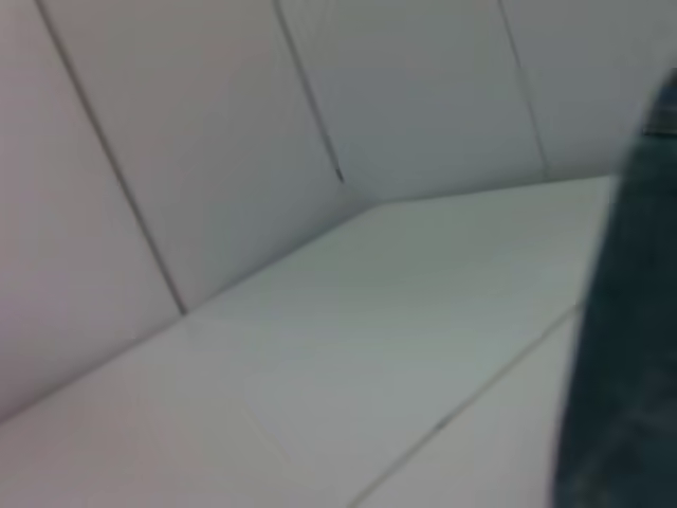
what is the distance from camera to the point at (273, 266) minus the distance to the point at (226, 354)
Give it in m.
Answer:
0.31
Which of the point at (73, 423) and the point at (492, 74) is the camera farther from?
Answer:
point at (492, 74)
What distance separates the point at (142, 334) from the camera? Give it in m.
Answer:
0.90
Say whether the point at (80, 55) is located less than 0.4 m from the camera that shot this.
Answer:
No.
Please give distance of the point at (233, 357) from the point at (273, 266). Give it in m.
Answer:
0.35
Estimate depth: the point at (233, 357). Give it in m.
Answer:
0.71
